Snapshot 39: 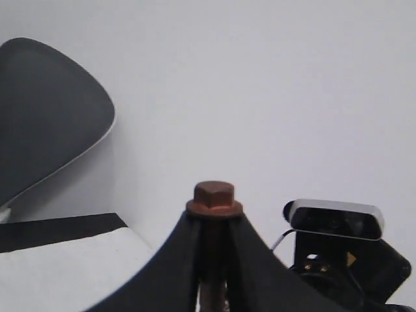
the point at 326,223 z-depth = 27.1 cm
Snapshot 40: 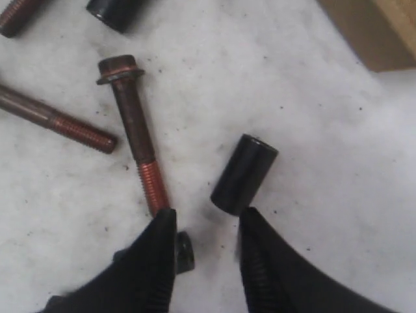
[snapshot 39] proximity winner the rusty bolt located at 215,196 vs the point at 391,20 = the rusty bolt located at 215,196
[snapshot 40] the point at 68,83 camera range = 14.4 cm
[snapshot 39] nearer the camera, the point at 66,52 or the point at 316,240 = the point at 316,240
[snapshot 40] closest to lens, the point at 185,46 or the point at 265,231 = the point at 265,231
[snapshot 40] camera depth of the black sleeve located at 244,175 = 13.7 cm
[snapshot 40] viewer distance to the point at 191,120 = 14.7 cm
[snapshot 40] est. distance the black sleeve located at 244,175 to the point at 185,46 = 6.3 cm
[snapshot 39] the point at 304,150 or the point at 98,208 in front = the point at 304,150
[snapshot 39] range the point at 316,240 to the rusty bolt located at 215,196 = 19.8 cm
